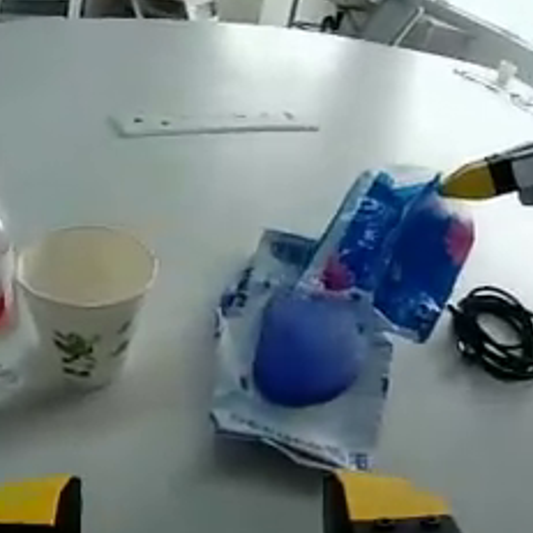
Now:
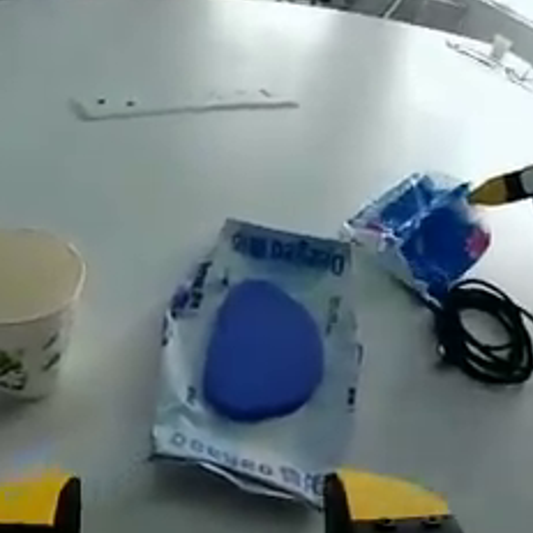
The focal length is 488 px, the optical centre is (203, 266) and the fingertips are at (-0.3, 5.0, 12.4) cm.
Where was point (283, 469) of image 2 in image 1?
[329, 447]
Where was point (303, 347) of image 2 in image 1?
[341, 341]
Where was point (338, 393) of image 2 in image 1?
[372, 383]
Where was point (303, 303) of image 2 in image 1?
[338, 304]
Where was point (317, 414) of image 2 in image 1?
[355, 401]
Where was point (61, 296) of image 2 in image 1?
[139, 283]
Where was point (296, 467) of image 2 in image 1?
[339, 446]
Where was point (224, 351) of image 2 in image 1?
[271, 345]
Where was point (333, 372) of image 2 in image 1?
[367, 365]
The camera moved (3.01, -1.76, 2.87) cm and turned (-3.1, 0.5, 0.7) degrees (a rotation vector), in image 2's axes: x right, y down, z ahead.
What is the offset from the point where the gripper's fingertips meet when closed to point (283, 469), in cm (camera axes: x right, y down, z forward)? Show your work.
In image 1: (329, 447)
Lens distortion: noticeable, but triangulation still works here
Without the rotation = (329, 447) rotated by (3.1, -0.5, -0.7) degrees = (324, 416)
Disparity in y = 416 − 469 = -53 px
Pixels from centre = 416 − 266 = 150 px
Depth = (focal length × move down − pixels from centre × move ahead) ÷ disparity = (488 × (-1.76) − 150 × 2.87) ÷ (-53) = (-858.88 − 430.5) ÷ (-53) = -1289.38 ÷ (-53) = 24.3 cm
Right of the camera ≈ 4.3 cm
Down from the camera ≈ 10.9 cm
From the fingertips = (right, down, depth) − fingertips = (4.3, 10.9, 24.3) − (-0.3, 5.0, 12.4) = (4.6, 5.9, 11.9) cm
Would the fingertips close on that exact spot? no
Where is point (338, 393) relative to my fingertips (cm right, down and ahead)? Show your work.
In image 1: (372, 383)
Lens distortion: noticeable, but triangulation still works here
Without the rotation = (372, 383) rotated by (3.1, -0.5, -0.7) degrees = (367, 353)
Disparity in y = 353 − 393 = -40 px
Pixels from centre = 353 − 266 = 87 px
Depth = (focal length × move down − pixels from centre × move ahead) ÷ disparity = (488 × (-1.76) − 87 × 2.87) ÷ (-40) = (-858.88 − 249.69) ÷ (-40) = -1108.57 ÷ (-40) = 27.7 cm
Right of the camera ≈ 8.1 cm
Down from the camera ≈ 7.6 cm
From the fingertips = (right, down, depth) − fingertips = (8.1, 7.6, 27.7) − (-0.3, 5.0, 12.4) = (8.4, 2.6, 15.3) cm
Would the fingertips close on that exact spot? no
